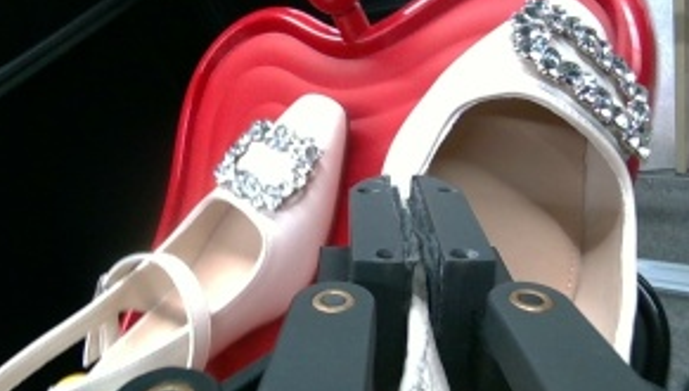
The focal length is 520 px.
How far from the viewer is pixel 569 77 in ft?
0.482

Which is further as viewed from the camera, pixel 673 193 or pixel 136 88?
pixel 673 193

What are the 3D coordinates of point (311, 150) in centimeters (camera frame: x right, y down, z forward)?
(-1.5, -2.1, 23.7)

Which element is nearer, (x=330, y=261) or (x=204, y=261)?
(x=330, y=261)

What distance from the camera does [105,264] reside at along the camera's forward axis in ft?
3.954

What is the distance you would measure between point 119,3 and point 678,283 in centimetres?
146.2

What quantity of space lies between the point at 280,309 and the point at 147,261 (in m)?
0.068

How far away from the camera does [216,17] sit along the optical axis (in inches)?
49.09

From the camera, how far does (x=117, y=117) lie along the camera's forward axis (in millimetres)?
1197

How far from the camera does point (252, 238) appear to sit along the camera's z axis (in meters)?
0.275

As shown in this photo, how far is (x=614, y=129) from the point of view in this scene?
0.149 meters

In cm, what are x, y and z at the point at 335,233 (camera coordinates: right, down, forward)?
(-0.4, 1.9, 25.6)

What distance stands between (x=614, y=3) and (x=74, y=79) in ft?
3.774

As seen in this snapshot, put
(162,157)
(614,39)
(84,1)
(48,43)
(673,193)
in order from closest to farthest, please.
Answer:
(614,39) < (48,43) < (84,1) < (162,157) < (673,193)

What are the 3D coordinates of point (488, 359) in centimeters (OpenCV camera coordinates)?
(2.2, 2.4, 7.6)

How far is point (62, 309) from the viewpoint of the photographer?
1.131 metres

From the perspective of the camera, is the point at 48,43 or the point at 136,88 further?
the point at 136,88

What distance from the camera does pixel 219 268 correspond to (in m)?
0.281

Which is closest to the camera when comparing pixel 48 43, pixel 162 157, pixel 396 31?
pixel 396 31

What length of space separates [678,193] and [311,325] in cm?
164.3

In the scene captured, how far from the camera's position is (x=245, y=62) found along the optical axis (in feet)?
1.115

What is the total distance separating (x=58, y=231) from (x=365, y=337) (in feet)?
4.003

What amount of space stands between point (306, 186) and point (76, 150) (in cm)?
106.2
